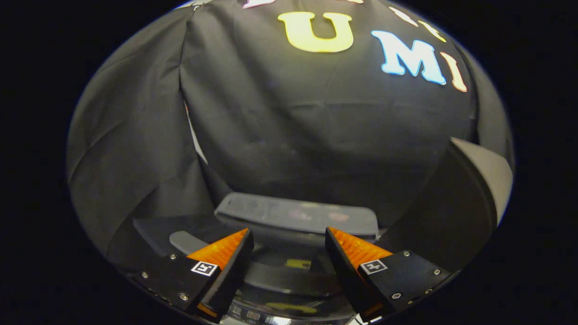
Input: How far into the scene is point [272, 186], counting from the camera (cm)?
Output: Somewhere near 70.3 cm.
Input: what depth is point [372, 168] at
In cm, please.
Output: That's 59.7 cm.
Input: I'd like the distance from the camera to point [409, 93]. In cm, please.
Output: It's about 44.7 cm away.
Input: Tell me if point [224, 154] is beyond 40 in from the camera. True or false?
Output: False.
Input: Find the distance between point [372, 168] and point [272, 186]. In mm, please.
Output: That's roughly 461 mm.
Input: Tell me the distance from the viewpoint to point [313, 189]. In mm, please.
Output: I'd say 673 mm.
